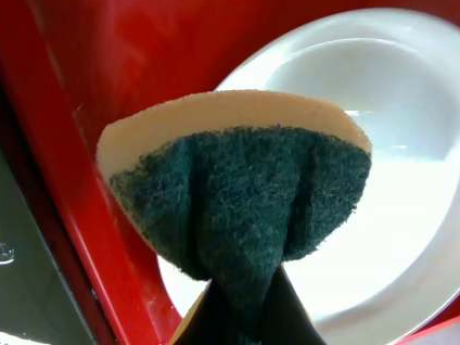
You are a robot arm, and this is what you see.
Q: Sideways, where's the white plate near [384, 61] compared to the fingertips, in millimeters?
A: 62 right
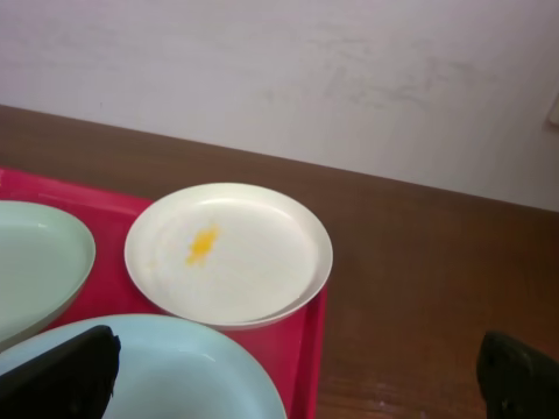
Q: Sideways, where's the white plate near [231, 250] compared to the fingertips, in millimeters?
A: 65 left
